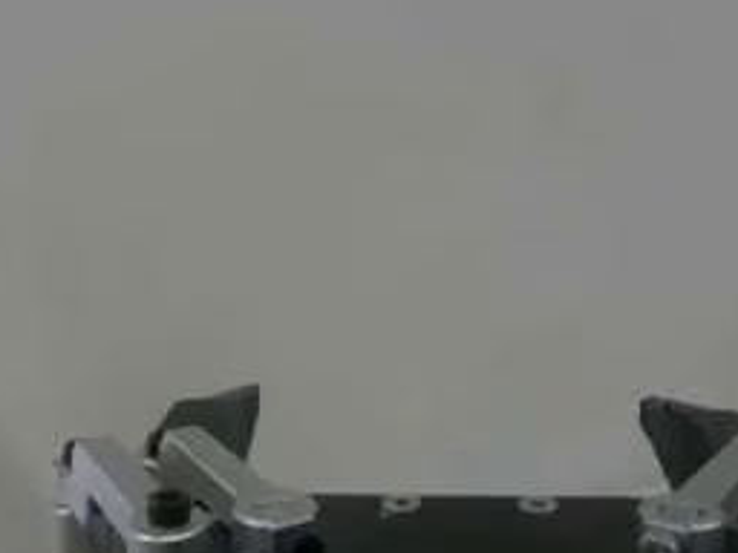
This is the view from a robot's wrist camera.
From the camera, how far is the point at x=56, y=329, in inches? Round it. 29 inches
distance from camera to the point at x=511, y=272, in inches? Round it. 28 inches
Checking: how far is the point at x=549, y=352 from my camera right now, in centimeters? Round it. 71 centimeters
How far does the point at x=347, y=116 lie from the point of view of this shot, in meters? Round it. 0.69 meters
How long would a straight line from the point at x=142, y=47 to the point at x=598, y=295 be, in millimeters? 381 millimeters
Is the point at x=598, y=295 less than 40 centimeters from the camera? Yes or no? no
